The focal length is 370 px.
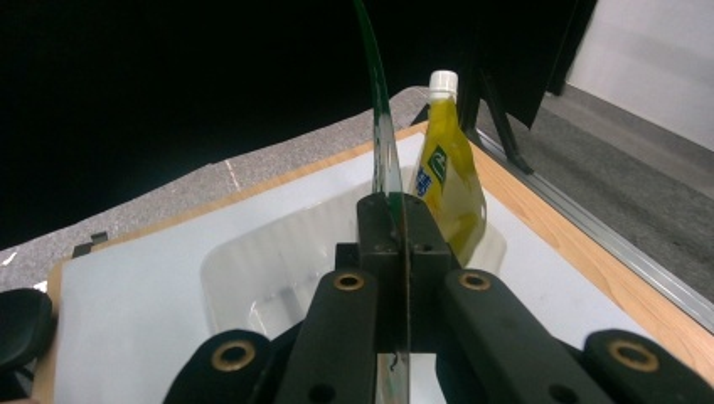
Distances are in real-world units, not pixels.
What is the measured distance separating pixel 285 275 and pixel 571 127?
1610 mm

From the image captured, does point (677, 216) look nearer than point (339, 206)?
No

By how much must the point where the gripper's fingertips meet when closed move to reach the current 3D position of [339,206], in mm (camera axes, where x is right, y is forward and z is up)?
(-25, 245, 2)

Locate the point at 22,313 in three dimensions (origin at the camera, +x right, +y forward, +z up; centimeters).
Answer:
(-34.3, 37.4, -11.6)

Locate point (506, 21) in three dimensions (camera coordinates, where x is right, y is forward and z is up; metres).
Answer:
(0.504, 1.223, 0.607)

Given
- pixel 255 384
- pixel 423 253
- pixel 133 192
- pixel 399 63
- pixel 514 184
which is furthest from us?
pixel 399 63

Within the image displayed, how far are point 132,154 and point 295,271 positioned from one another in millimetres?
1054

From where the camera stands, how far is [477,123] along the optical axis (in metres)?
1.63

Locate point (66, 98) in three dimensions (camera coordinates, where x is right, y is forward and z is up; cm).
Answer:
(-77.1, 96.6, 27.4)

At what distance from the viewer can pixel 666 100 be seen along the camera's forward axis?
1361 mm

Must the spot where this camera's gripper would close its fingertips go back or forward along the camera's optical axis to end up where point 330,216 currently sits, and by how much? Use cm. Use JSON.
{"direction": "forward", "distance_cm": 24.7}

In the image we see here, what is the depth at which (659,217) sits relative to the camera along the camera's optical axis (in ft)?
3.96

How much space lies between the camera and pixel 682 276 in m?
1.06

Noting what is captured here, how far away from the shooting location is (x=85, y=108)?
1.00m

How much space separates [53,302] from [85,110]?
823 millimetres

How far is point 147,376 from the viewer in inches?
13.26

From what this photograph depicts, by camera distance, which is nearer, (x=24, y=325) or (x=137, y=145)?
(x=24, y=325)

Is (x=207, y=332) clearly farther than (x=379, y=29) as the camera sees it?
No

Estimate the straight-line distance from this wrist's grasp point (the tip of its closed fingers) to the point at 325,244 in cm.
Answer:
27.1

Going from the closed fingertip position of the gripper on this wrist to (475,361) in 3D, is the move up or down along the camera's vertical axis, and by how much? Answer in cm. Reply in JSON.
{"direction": "down", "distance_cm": 1.8}

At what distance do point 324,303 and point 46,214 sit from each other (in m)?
1.47

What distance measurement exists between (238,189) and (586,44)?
155.7 centimetres

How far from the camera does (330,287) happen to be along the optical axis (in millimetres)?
70

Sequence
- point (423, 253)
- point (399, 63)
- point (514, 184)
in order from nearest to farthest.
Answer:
point (423, 253), point (514, 184), point (399, 63)

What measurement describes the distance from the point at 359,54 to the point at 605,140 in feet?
3.48

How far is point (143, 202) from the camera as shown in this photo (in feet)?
4.68

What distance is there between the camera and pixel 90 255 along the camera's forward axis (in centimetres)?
43.9
